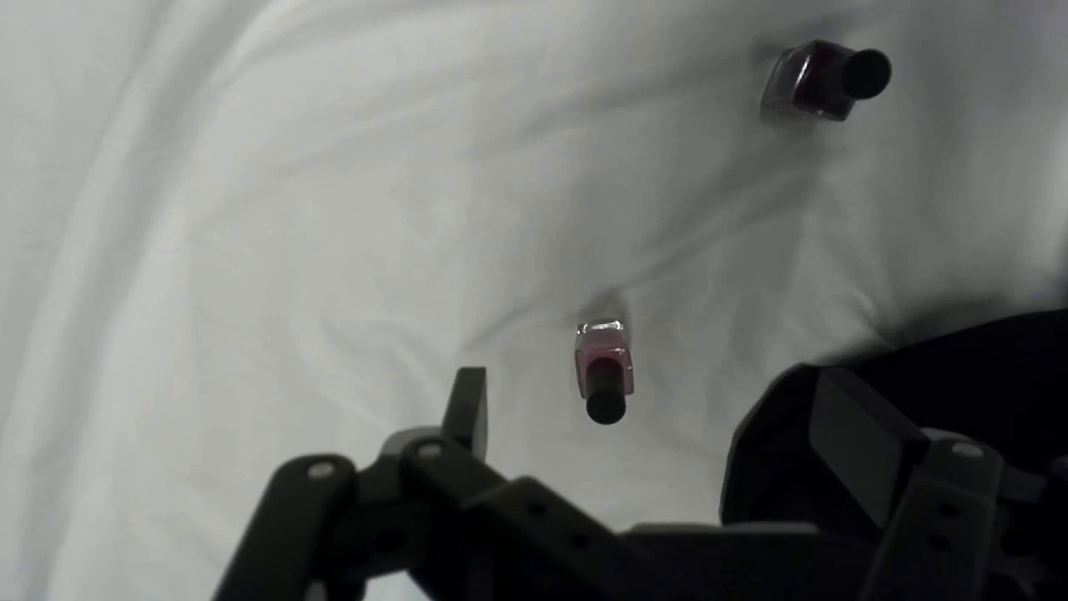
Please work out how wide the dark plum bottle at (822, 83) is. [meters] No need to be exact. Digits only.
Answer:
0.03
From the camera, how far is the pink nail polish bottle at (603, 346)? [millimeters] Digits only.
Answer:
296
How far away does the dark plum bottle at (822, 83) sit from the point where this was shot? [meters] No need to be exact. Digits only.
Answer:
0.25
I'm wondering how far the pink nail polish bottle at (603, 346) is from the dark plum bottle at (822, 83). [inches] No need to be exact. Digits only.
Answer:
6
